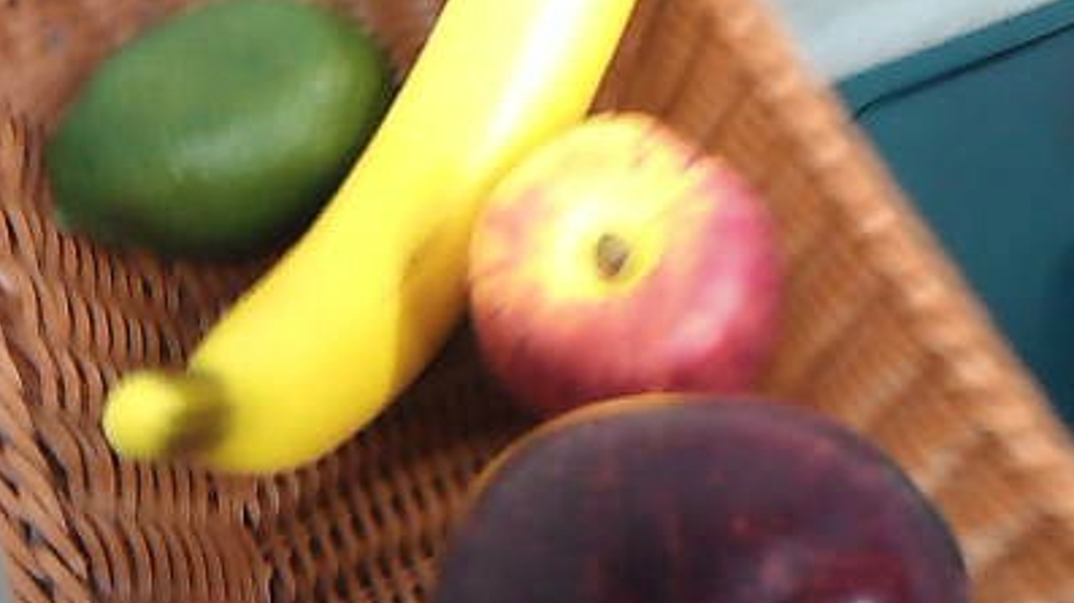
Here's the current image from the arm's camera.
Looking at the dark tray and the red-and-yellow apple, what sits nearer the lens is the red-and-yellow apple.
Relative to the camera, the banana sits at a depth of 28.3 cm.
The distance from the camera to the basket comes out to 24.1 cm.
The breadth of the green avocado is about 6.0 cm.
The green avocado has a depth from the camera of 28.4 cm.
